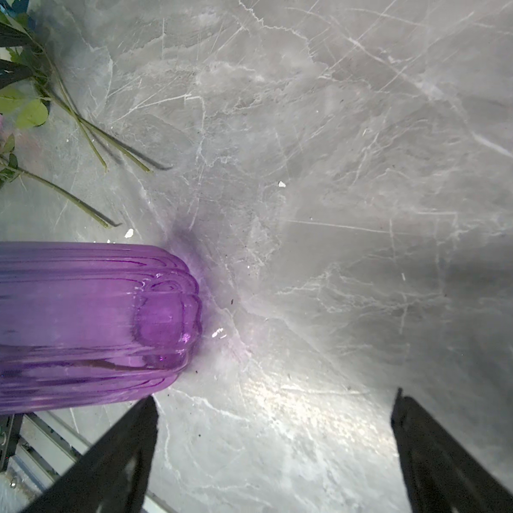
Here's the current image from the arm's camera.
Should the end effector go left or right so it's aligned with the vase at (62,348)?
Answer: left
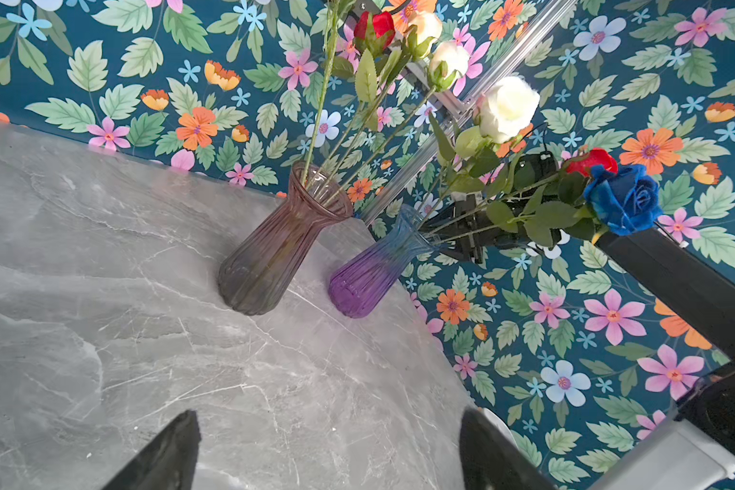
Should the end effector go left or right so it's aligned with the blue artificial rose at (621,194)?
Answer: right
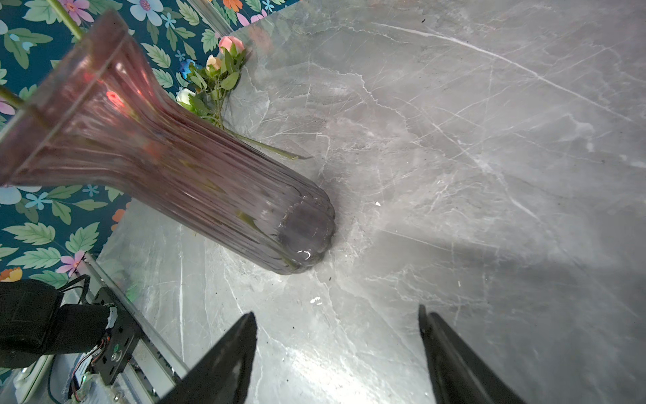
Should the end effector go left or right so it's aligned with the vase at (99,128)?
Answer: left
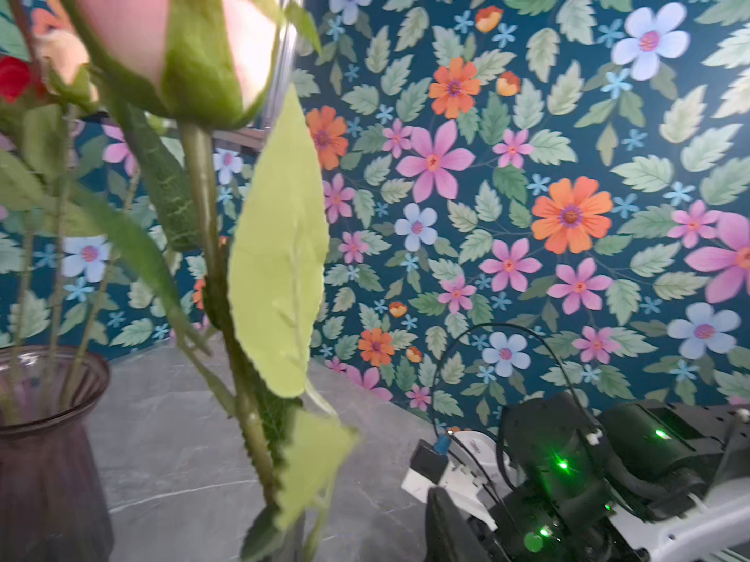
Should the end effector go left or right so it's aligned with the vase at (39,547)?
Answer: left
